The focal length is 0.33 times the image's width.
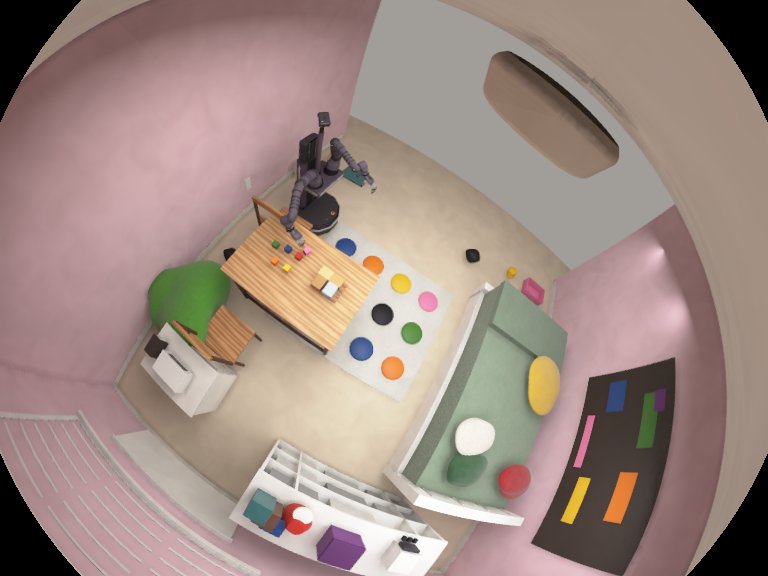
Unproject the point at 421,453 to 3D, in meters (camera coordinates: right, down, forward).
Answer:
(0.356, 1.569, 2.016)

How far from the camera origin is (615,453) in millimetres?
1279

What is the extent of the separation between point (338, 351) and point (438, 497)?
70.37 inches

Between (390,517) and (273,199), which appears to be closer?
(390,517)

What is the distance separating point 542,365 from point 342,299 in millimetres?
2234

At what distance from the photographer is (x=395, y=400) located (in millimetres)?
2612

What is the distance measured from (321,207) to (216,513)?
354.8cm

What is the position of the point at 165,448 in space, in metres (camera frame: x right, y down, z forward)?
(-2.291, 1.683, 1.533)

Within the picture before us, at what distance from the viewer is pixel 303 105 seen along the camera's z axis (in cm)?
245.8

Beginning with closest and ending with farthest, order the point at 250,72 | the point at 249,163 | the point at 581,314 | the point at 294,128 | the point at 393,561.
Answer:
the point at 393,561 → the point at 250,72 → the point at 249,163 → the point at 294,128 → the point at 581,314

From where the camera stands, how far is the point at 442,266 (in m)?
3.444

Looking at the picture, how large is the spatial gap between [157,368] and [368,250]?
8.849ft

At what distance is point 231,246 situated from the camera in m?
2.718

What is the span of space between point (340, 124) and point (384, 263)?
2581mm

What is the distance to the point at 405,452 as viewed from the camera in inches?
85.31

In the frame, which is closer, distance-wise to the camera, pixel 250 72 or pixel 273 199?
pixel 250 72

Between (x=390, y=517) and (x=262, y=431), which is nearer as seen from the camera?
(x=390, y=517)

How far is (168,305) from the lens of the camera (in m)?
1.809

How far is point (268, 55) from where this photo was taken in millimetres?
1431

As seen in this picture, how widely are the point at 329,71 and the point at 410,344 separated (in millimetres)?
3596

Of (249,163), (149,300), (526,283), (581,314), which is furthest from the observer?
(526,283)

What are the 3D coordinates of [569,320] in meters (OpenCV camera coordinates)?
(2.888, 0.506, 3.163)

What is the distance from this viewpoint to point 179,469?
142.4 centimetres
